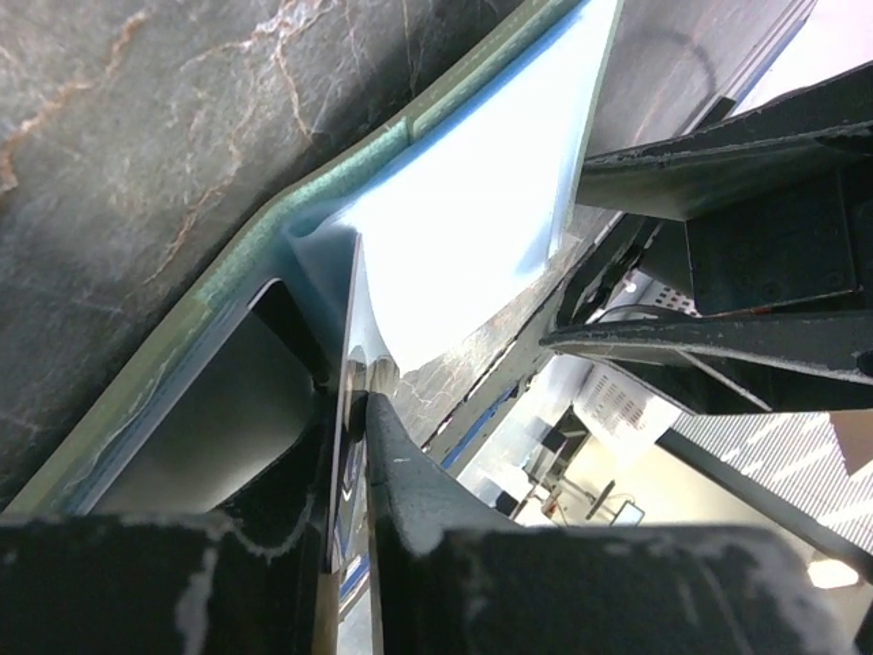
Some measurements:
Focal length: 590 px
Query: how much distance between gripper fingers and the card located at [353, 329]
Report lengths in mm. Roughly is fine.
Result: 32
